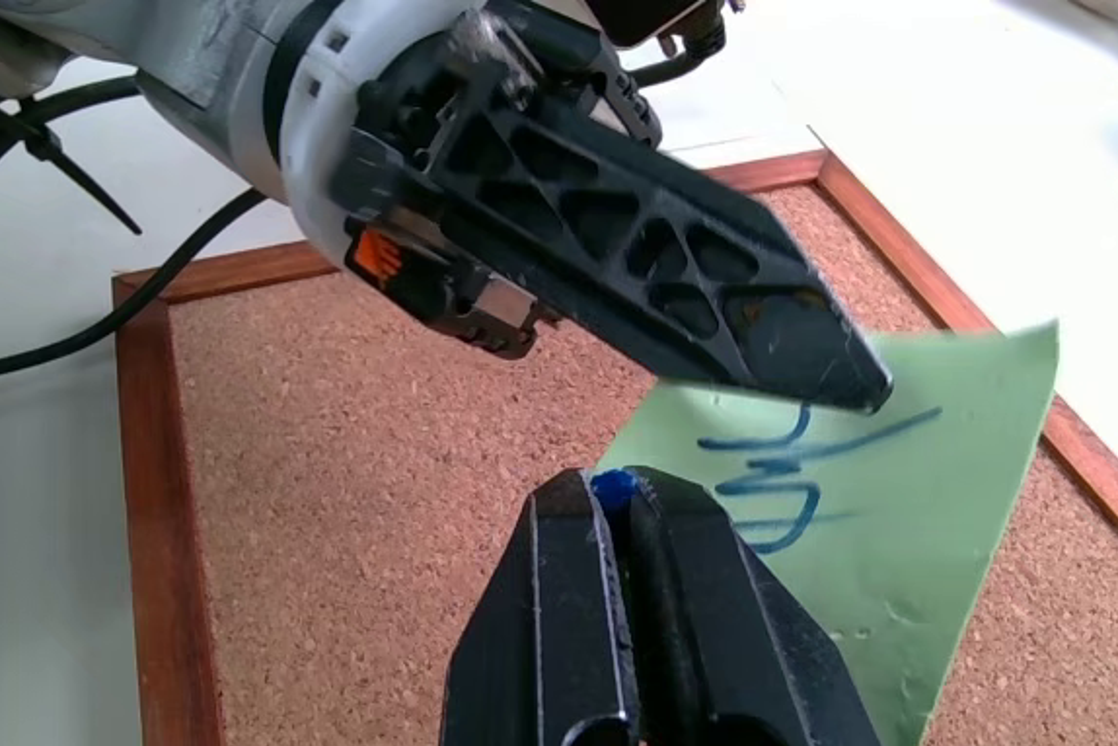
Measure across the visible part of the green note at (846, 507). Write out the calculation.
Physical span ≈ 6.3 cm
Edge pixels: (625, 426), (992, 561)
Apparent span = √((992 - 625)² + (561 - 426)²) = 391 px
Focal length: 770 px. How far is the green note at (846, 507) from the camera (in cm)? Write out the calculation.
Distance from the camera = focal length × physical span / apparent span = 770 × 6.3 / 391 = 12.4 cm
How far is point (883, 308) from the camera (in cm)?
28.2
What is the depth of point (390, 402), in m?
0.246
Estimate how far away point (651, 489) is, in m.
0.085
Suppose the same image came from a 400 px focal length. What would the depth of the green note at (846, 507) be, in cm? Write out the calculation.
Distance from the camera = focal length × physical span / apparent span = 400 × 6.3 / 391 = 6.4 cm
